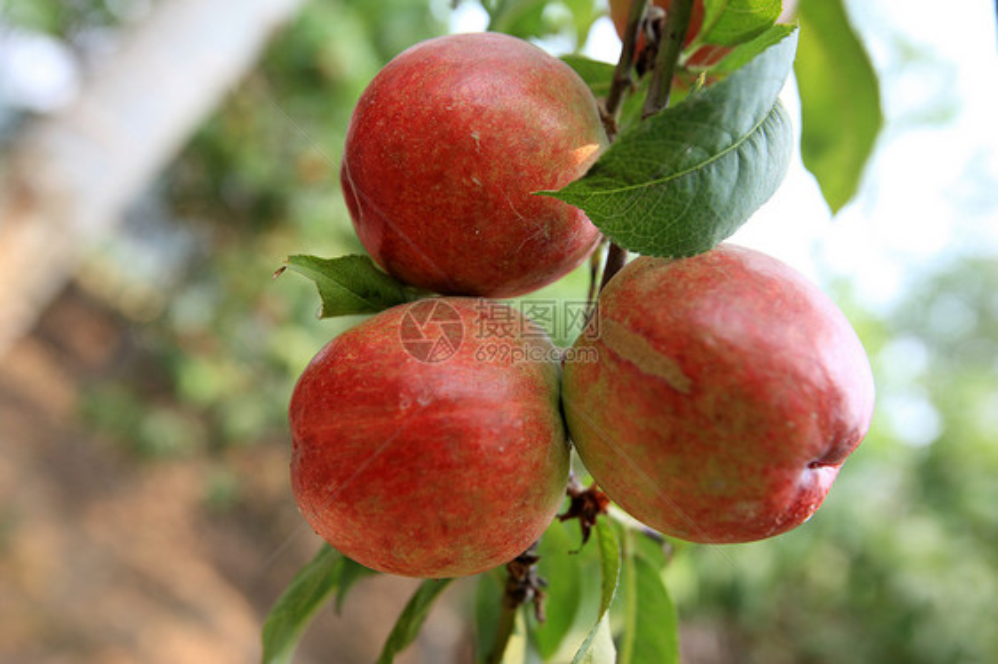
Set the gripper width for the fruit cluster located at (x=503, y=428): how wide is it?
That'd be about 4.8 in.
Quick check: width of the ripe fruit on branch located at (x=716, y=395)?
Probably around 2.4 in.
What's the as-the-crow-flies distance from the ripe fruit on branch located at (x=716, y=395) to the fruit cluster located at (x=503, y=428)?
About 1.8 in apart.
